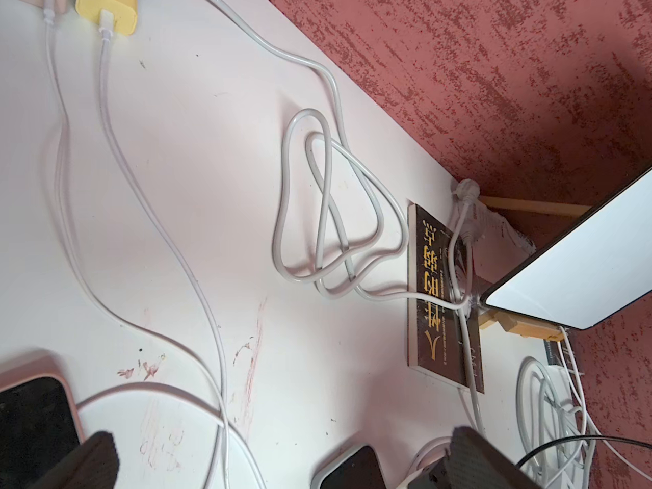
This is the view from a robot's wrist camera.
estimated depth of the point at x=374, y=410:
352 mm.
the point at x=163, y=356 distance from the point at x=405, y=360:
276 mm.
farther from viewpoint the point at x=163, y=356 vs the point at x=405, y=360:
The point at x=405, y=360.
